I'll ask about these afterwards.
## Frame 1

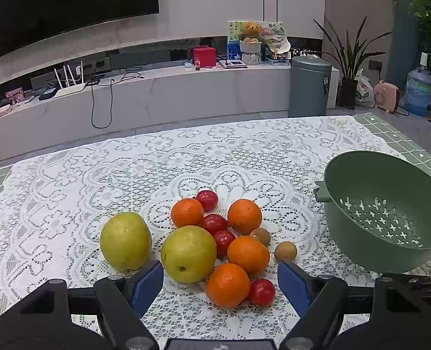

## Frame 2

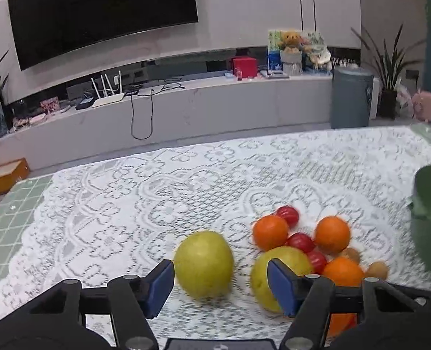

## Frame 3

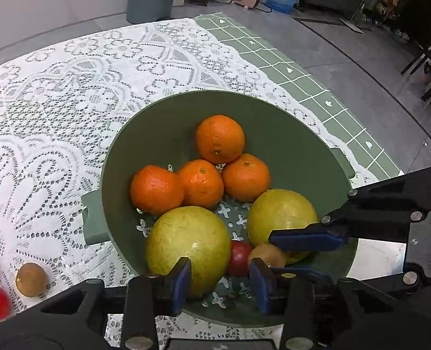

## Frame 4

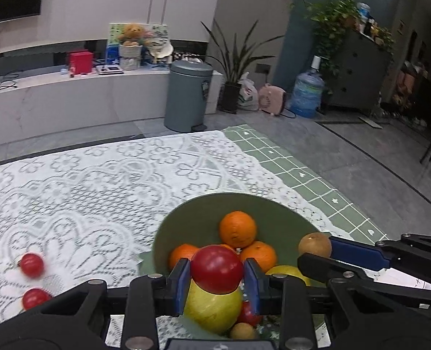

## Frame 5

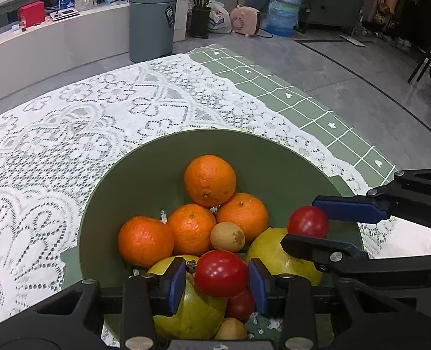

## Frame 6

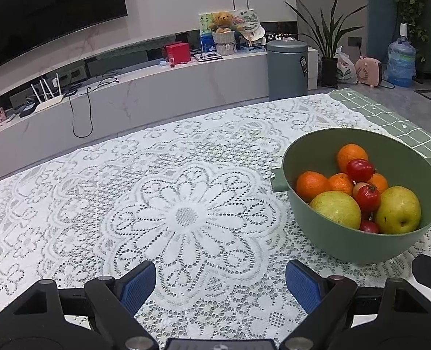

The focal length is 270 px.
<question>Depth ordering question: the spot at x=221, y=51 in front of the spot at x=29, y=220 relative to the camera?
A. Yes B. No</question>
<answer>B.</answer>
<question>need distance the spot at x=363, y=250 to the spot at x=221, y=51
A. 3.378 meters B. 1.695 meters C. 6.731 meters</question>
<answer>B.</answer>
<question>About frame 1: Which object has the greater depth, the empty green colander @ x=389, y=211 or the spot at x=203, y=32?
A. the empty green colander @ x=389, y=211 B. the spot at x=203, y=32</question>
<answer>B.</answer>
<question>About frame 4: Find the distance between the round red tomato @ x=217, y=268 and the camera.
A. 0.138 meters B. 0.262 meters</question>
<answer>A.</answer>
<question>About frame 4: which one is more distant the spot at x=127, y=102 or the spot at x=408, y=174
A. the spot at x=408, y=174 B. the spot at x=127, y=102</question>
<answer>A.</answer>
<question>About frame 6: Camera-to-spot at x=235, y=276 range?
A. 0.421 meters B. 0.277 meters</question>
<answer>B.</answer>
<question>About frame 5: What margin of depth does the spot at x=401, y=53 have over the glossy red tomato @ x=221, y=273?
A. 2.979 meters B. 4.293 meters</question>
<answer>A.</answer>
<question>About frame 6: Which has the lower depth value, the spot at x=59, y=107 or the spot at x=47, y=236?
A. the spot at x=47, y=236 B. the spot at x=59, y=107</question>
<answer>A.</answer>
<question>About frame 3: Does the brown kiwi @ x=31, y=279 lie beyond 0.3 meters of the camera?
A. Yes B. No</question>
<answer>B.</answer>
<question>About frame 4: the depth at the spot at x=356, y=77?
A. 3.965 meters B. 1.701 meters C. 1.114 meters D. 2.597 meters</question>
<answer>D.</answer>
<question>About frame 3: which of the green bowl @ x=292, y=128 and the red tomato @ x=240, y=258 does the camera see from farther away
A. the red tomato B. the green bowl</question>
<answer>B.</answer>
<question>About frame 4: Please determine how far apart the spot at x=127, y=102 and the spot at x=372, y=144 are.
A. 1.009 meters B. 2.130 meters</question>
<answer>B.</answer>
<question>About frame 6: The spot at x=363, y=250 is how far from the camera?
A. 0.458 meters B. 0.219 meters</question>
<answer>B.</answer>
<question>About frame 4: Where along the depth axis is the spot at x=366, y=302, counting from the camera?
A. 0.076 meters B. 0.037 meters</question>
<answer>A.</answer>
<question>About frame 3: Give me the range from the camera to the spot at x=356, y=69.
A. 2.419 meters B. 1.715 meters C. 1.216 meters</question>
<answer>B.</answer>
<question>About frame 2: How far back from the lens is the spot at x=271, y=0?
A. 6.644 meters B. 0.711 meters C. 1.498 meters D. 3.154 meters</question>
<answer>C.</answer>
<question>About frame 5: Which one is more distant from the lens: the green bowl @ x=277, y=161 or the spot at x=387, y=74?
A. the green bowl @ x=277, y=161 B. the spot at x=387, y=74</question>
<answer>B.</answer>
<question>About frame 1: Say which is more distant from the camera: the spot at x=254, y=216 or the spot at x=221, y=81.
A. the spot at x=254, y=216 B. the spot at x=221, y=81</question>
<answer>B.</answer>
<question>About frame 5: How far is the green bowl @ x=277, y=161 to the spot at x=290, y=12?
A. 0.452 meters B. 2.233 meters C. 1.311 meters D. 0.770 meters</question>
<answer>B.</answer>
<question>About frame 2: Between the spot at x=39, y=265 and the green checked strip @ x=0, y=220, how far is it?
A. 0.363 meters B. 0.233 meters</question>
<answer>B.</answer>
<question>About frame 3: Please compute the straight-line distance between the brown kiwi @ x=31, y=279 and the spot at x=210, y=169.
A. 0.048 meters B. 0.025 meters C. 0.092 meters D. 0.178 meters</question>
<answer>D.</answer>
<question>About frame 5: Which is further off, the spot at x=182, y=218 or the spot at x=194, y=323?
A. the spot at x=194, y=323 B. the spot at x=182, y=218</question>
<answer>B.</answer>
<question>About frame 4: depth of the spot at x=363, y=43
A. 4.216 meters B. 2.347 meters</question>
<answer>B.</answer>
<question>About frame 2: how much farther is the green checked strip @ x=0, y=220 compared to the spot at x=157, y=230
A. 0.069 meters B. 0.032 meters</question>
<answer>A.</answer>
